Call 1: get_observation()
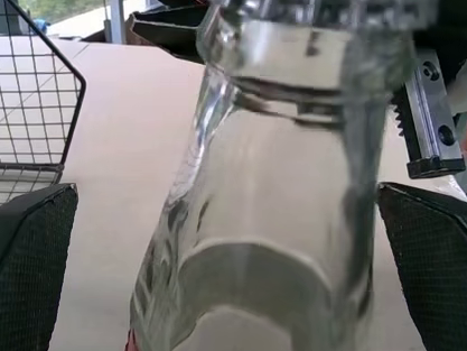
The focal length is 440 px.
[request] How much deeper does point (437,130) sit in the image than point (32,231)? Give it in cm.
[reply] 6.0
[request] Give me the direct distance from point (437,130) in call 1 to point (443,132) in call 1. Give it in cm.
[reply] 0.5
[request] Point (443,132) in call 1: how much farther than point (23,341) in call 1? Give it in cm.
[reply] 6.8
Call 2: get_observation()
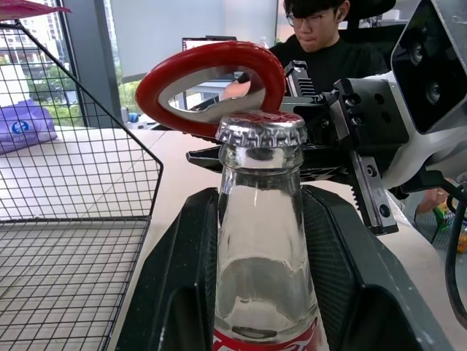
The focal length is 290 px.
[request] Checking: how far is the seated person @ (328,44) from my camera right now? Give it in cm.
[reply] 91.9
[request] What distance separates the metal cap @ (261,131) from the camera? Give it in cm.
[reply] 7.4
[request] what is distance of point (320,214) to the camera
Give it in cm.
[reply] 7.8
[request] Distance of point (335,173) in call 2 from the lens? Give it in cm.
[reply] 15.5
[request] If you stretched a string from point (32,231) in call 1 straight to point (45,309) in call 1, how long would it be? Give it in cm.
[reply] 1.5
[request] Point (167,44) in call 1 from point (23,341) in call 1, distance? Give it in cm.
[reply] 8.4
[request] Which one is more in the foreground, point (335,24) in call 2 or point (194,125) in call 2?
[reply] point (194,125) in call 2
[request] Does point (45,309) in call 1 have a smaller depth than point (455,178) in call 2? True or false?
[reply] True.
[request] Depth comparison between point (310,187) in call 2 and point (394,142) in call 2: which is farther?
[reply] point (394,142) in call 2
